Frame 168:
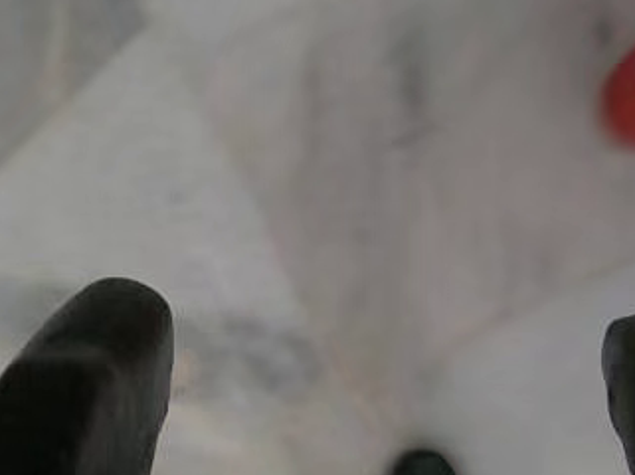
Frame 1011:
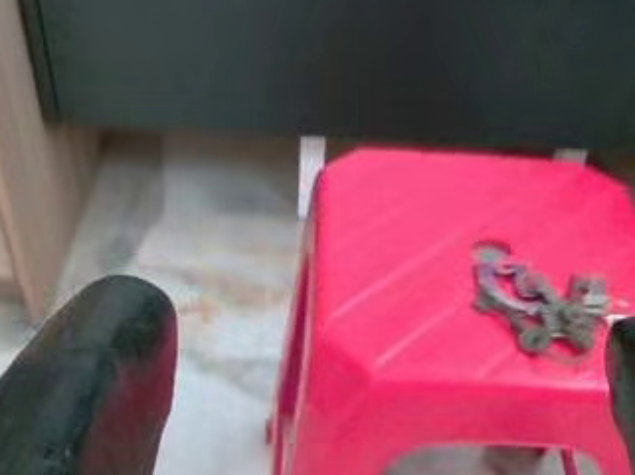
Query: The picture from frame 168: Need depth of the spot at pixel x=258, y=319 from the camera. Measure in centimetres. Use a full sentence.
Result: The scene depth at the spot at pixel x=258, y=319 is 66.7 cm.
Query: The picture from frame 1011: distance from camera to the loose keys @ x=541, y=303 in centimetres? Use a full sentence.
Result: Relative to the camera, the loose keys @ x=541, y=303 sit at a depth of 55.9 cm.
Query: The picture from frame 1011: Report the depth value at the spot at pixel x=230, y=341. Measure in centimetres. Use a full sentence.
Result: The distance from the camera to the spot at pixel x=230, y=341 is 110.1 cm.
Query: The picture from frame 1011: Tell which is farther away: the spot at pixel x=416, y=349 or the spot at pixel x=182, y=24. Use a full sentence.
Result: Measured from the camera, the farther of the spot at pixel x=416, y=349 and the spot at pixel x=182, y=24 is the spot at pixel x=182, y=24.
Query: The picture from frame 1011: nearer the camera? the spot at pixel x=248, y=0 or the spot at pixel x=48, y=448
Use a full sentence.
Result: Of the spot at pixel x=248, y=0 and the spot at pixel x=48, y=448, the one in front from the camera's view is the spot at pixel x=48, y=448.
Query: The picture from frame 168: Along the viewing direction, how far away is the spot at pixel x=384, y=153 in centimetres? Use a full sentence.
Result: The z-distance from the camera to the spot at pixel x=384, y=153 is 68.0 cm.
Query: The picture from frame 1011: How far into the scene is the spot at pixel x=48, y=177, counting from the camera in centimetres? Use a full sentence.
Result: The spot at pixel x=48, y=177 appears at a camera distance of 111.7 cm.
